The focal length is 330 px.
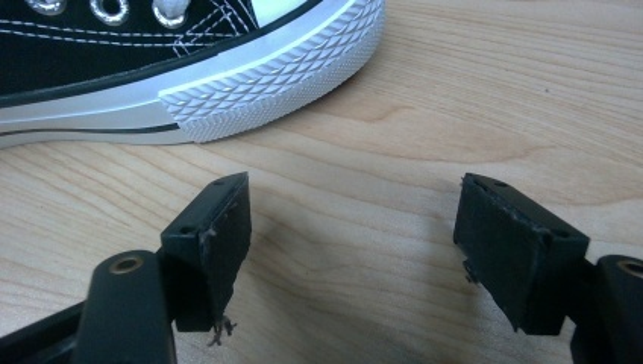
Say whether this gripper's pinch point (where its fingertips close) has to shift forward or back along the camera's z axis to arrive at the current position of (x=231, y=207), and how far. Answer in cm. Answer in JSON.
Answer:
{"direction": "back", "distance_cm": 3.4}

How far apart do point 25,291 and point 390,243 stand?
0.118m

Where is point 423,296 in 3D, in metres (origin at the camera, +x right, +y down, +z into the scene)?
(0.031, 0.034, 0.098)

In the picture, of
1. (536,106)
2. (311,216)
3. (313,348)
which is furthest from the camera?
(536,106)

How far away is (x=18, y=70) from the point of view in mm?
104

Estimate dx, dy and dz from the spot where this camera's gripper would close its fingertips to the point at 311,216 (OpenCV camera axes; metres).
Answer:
(-0.012, 0.005, 0.001)

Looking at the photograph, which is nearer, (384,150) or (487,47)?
(384,150)

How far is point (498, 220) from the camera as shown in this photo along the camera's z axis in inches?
2.89

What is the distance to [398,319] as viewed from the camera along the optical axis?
0.095 m

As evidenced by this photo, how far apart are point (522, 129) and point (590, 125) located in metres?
0.027

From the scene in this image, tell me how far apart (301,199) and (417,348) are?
5.8cm

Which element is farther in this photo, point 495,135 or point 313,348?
point 495,135

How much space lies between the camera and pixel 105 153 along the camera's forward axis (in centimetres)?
13.1

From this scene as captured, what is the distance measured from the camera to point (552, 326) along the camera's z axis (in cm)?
6.6

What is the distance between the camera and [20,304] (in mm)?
103

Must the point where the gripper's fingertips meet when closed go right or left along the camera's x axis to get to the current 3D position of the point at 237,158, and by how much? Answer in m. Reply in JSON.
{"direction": "left", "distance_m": 0.041}

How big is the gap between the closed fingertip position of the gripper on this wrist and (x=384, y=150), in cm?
2.7

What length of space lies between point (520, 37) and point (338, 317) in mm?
152

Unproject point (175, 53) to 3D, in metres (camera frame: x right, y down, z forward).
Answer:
(-0.046, -0.040, 0.103)

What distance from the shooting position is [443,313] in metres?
0.095

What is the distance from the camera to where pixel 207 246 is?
0.212 feet

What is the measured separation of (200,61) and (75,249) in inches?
3.02

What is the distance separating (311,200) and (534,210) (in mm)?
67

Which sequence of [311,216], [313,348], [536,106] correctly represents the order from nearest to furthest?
[313,348]
[311,216]
[536,106]

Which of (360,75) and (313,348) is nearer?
(313,348)

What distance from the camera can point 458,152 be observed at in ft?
0.407

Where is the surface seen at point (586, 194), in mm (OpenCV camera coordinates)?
(92, 5, 113)
